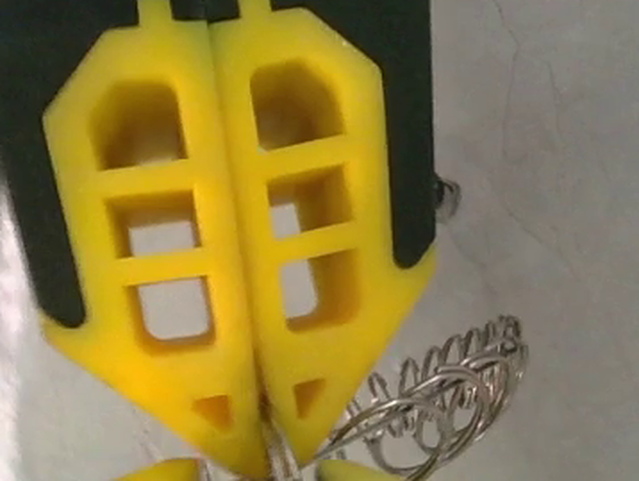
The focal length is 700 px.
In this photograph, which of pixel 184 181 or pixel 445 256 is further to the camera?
pixel 445 256

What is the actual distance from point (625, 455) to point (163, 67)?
0.842 feet

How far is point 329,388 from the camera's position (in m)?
0.093

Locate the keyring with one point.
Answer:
(445, 383)

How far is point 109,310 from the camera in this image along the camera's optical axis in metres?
0.082

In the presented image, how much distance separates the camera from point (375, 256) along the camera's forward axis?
0.089 meters

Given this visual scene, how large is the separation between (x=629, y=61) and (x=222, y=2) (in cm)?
31.0

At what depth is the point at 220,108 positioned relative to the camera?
0.079 meters

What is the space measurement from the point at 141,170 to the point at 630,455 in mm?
253

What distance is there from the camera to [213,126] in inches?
3.08

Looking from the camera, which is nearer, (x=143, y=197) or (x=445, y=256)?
(x=143, y=197)

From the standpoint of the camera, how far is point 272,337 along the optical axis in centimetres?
8.9

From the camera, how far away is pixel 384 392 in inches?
10.74

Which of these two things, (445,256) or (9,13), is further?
(445,256)

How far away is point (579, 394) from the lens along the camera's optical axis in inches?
11.02

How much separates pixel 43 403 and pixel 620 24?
310 mm

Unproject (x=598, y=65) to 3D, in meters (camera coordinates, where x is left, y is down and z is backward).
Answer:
(-0.129, -0.081, -0.337)

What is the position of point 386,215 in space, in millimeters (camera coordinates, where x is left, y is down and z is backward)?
(-8, -3, -88)
